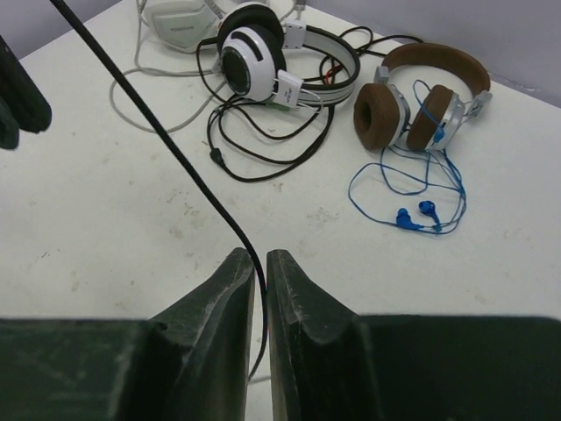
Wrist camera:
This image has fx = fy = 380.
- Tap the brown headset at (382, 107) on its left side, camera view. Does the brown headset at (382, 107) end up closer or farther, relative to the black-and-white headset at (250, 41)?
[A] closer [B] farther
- [B]
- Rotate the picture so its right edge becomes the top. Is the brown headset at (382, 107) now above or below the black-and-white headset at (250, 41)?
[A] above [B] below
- [A]
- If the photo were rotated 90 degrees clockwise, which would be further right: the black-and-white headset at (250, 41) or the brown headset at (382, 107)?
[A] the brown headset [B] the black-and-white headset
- [B]
